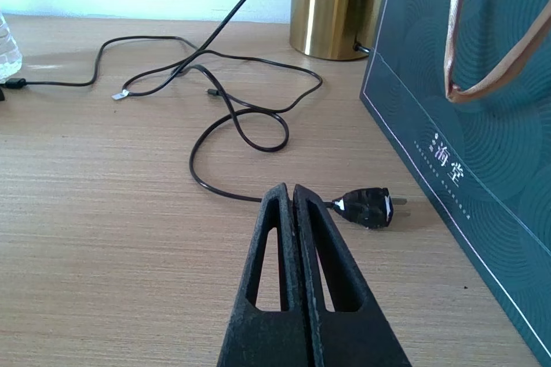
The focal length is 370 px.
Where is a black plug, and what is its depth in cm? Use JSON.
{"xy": [368, 206], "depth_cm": 28.9}
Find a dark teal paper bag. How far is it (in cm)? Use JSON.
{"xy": [525, 173], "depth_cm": 22.3}
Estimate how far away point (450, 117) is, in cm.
27.9
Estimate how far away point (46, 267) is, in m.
0.269
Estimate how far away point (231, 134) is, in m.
0.379
